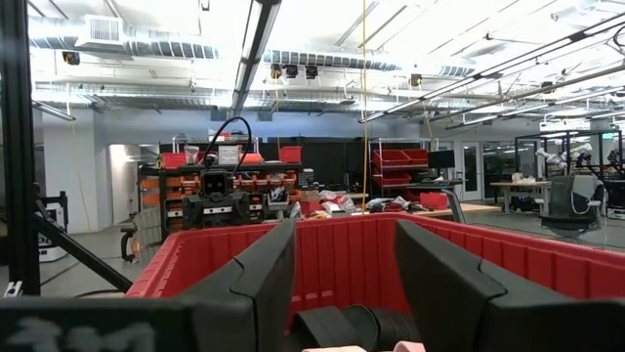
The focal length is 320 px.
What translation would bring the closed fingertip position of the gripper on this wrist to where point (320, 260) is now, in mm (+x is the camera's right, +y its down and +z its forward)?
(3, 140, 492)

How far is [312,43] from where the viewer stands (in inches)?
158.28

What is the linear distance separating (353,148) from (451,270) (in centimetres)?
493.6

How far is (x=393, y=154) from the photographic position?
4745mm

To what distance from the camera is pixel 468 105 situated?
554.8 centimetres

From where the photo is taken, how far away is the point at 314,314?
0.45m

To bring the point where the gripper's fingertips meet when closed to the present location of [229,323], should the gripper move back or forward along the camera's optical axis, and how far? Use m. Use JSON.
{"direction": "back", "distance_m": 0.062}

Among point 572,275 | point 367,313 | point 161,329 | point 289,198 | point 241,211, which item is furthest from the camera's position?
point 289,198

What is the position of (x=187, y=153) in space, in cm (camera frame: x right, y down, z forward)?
(-94.0, -17.8, 233.7)

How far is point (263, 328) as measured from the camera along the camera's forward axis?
65 millimetres

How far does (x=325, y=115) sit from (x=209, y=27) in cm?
229.5

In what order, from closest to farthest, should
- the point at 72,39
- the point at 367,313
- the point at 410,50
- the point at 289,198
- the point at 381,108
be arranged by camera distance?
the point at 367,313 < the point at 289,198 < the point at 72,39 < the point at 410,50 < the point at 381,108

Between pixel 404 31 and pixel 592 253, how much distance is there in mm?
4306

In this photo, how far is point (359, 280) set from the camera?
0.63 metres

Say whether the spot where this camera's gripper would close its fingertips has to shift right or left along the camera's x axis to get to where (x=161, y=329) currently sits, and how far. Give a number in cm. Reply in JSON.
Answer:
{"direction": "left", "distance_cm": 2.8}

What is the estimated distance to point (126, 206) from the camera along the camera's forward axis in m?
5.29

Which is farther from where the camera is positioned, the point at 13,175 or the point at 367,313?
the point at 13,175

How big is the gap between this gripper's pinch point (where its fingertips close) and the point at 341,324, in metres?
0.39

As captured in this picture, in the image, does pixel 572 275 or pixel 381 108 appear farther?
pixel 381 108

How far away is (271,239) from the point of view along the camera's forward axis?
0.09 meters

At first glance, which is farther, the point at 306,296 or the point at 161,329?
the point at 306,296

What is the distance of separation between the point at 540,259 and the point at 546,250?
1.4cm

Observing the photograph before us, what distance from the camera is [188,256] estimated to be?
19.27 inches

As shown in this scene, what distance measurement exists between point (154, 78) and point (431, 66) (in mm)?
3865

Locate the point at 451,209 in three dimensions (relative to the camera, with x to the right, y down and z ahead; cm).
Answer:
(101.4, 24.0, 231.7)

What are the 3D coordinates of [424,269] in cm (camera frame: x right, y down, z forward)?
(2.9, 2.4, 8.2)

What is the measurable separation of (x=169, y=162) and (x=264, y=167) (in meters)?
0.80
